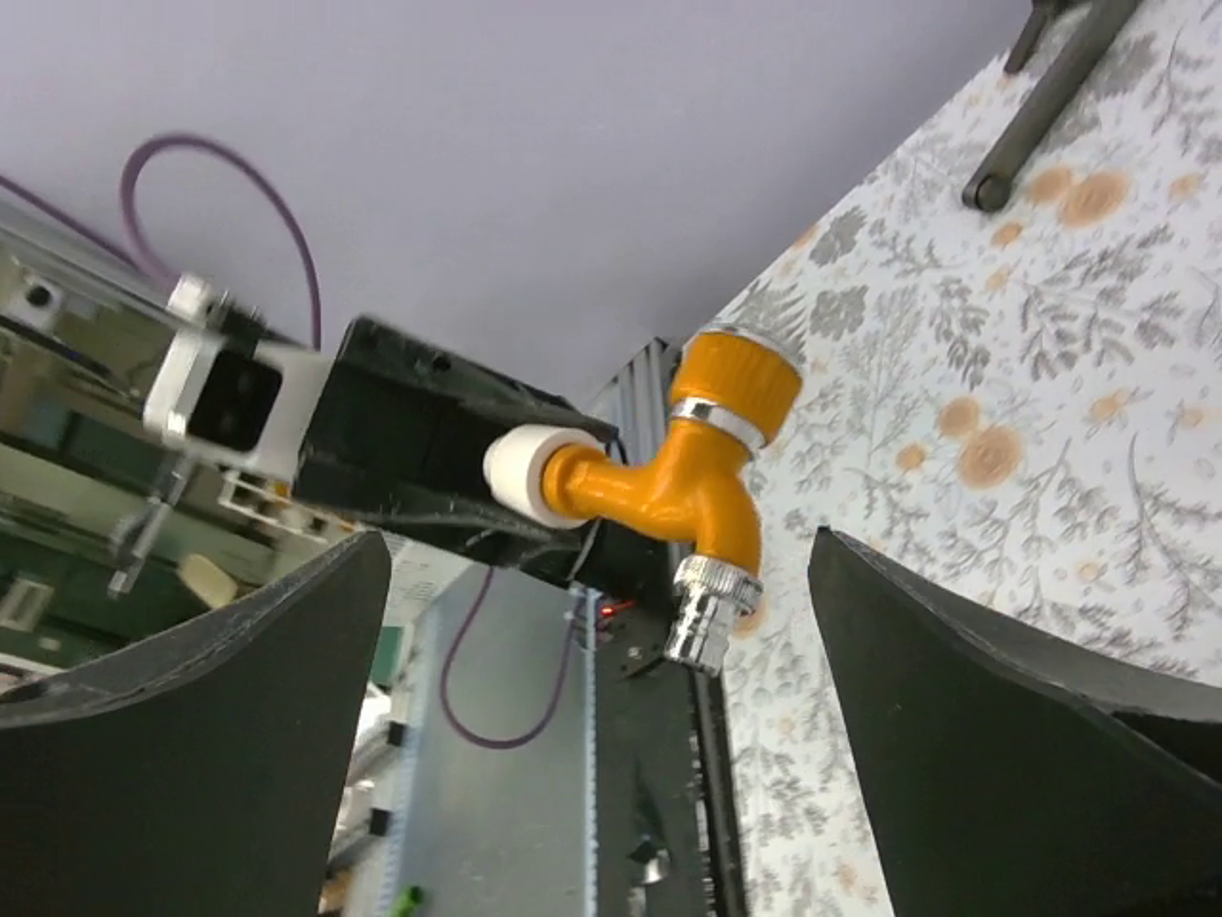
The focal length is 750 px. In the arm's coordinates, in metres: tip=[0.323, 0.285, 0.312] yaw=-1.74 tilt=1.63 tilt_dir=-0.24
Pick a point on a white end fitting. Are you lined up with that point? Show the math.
White end fitting: at (516, 459)
Where the gripper would land if it went straight down: (1198, 856)
Error right in the image ≈ -0.079 m
Error up in the image ≈ 0.103 m
Image right, in the arm's axes = (cos(yaw), sin(yaw)) = (cos(-1.74), sin(-1.74)) = (-0.168, -0.986)
Image up, in the arm's axes = (-sin(yaw), cos(yaw)) = (0.986, -0.168)
Move = error right × image right + error up × image up = -0.079 × (-0.168, -0.986) + 0.103 × (0.986, -0.168) = (0.115, 0.061) m
New position = tip + move = (0.323, 0.285) + (0.115, 0.061) = (0.438, 0.346) m
Distance to move = √(0.115² + 0.061²) = 0.130 m
Lined up (within 0.02 m)? 0.130 ≥ 0.02, so no
